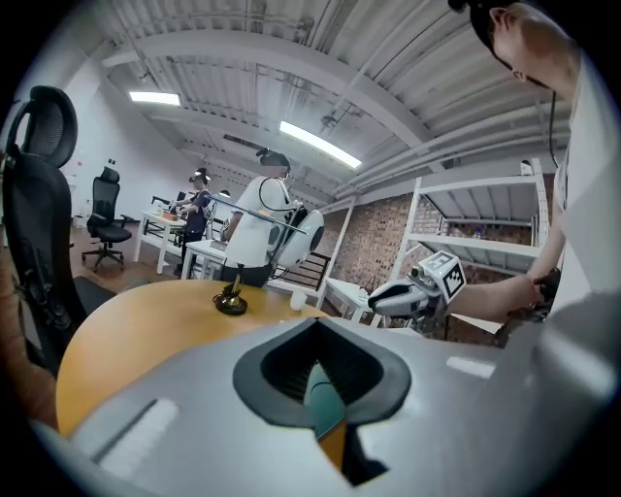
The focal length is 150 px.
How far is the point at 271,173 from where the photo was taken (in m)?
0.956

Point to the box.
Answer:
(325,409)

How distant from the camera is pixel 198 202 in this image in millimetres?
1826

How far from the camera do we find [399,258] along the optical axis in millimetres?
1165

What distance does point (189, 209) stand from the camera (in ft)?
5.906

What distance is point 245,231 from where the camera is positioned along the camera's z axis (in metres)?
0.528

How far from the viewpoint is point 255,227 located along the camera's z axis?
21.26 inches

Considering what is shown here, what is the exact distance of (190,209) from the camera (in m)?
1.814

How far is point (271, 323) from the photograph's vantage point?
0.534 meters
